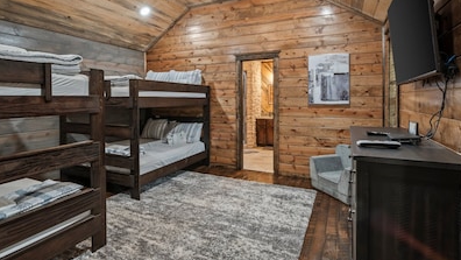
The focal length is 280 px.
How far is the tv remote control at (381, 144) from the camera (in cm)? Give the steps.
Edges: (355, 142), (401, 145)
True size across the view ≈ 24.5 cm
Apparent size = √((401 - 355)² + (145 - 142)²) = 46 px
Distance = focal length × true size / apparent size = 280 × 24.5 / 46 = 149.1 cm
